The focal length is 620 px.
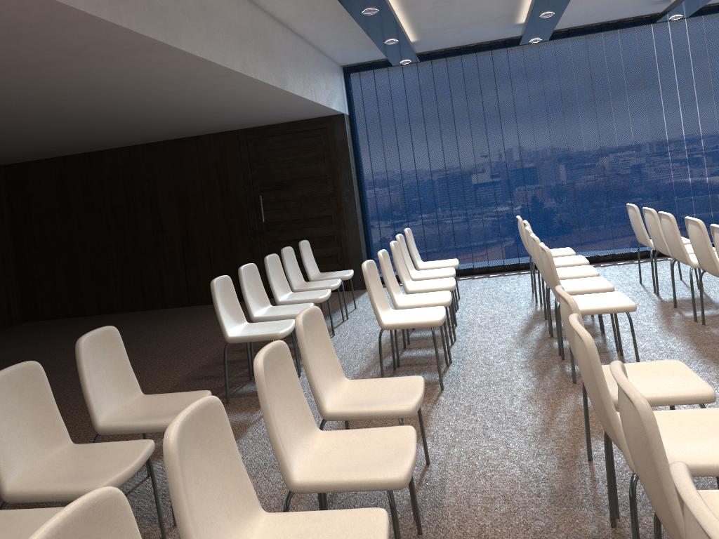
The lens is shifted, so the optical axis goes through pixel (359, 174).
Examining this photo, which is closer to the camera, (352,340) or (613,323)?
(613,323)

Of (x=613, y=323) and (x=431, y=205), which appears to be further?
(x=431, y=205)

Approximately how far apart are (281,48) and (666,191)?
210 inches

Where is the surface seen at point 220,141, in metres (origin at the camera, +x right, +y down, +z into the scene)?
(-2.01, -0.48, 8.87)

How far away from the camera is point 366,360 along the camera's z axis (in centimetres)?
516

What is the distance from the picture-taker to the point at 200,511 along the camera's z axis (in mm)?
1749

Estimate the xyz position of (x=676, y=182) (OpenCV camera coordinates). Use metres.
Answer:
(4.09, 0.11, 7.93)

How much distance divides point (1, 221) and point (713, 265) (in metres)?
9.37

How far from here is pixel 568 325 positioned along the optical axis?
2.69m

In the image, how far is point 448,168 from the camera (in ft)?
27.9

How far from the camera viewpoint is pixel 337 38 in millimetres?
7036

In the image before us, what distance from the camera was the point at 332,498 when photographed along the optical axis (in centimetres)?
296

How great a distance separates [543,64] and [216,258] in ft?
17.4

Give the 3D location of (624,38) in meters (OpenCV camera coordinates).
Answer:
(3.46, -1.77, 8.04)

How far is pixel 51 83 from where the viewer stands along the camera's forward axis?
14.2ft

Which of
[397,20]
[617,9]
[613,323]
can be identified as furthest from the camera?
[617,9]

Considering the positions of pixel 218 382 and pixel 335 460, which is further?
pixel 218 382

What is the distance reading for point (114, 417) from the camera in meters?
3.13

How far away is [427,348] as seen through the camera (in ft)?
17.3

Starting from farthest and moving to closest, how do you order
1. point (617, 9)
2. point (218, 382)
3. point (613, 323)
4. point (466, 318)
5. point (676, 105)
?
point (676, 105) > point (617, 9) > point (466, 318) > point (218, 382) > point (613, 323)

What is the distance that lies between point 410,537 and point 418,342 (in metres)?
2.95

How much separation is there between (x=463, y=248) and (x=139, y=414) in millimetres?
5899

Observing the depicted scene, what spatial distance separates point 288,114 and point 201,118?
1.20m
